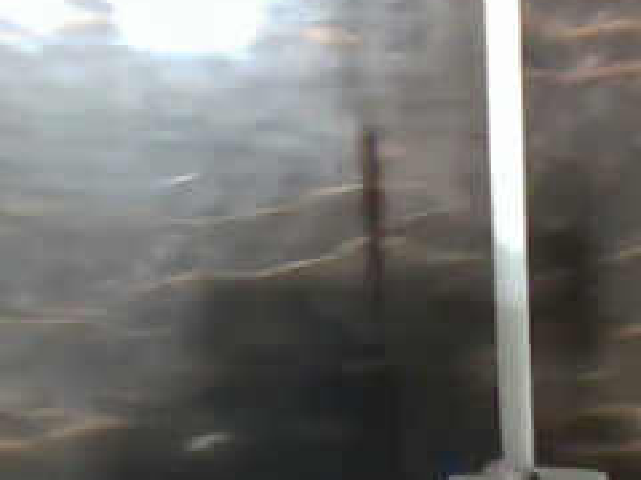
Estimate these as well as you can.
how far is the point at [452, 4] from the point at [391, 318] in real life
That's roughly 11.7 centimeters.

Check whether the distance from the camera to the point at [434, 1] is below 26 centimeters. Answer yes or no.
No.

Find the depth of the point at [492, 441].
Its depth is about 46.0 centimeters.

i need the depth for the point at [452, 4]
Its depth is about 43.6 centimeters.

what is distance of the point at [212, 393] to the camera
Somewhere near 44.7 centimeters.

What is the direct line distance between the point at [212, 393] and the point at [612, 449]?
~15.5 centimeters

